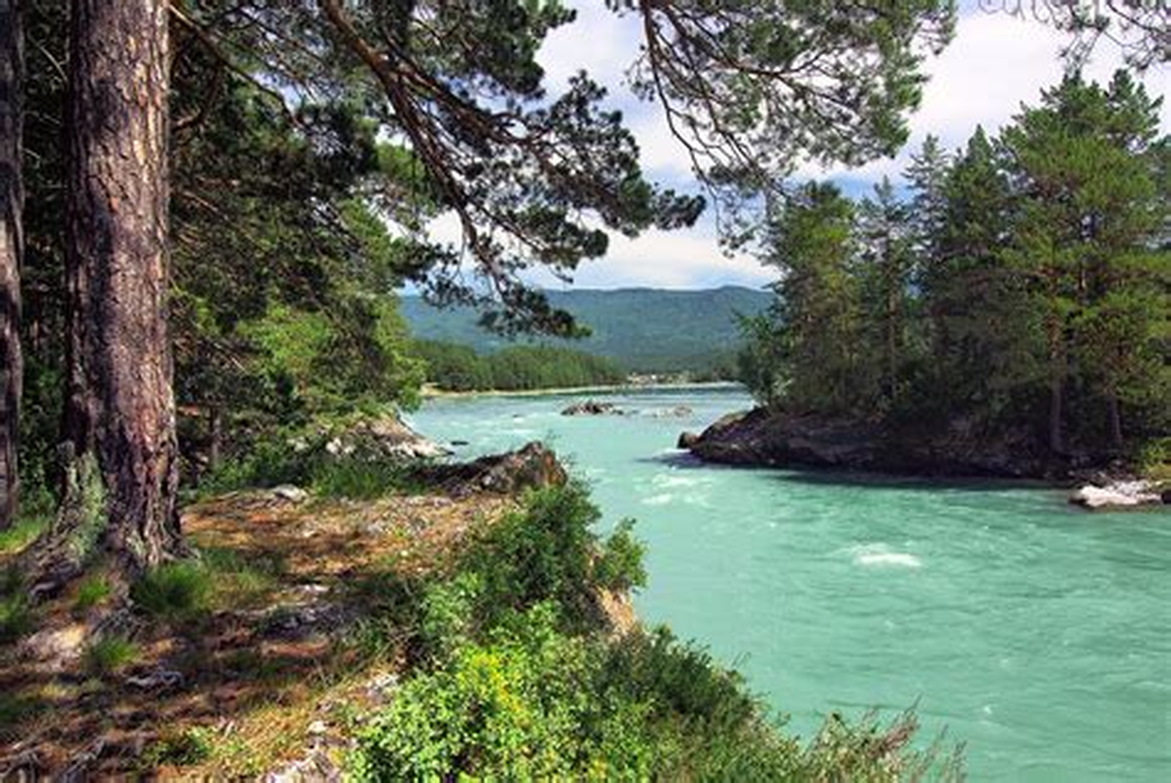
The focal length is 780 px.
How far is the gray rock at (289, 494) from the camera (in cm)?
799.0
